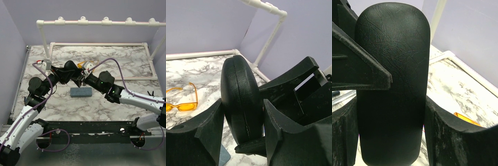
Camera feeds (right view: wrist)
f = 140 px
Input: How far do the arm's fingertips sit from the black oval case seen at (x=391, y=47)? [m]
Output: 0.063 metres from the fingertips.
